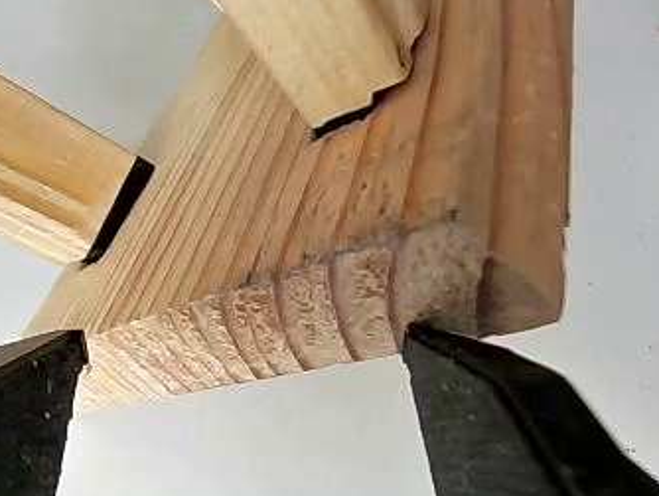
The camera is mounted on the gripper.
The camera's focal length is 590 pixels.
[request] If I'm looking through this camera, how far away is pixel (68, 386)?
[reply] About 87 millimetres
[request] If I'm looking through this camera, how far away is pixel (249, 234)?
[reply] About 108 millimetres
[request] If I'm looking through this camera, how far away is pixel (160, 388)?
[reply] About 126 millimetres
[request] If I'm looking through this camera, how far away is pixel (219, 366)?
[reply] About 114 millimetres
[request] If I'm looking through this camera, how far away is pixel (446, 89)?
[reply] About 103 millimetres
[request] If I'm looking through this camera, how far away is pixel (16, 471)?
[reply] About 68 millimetres
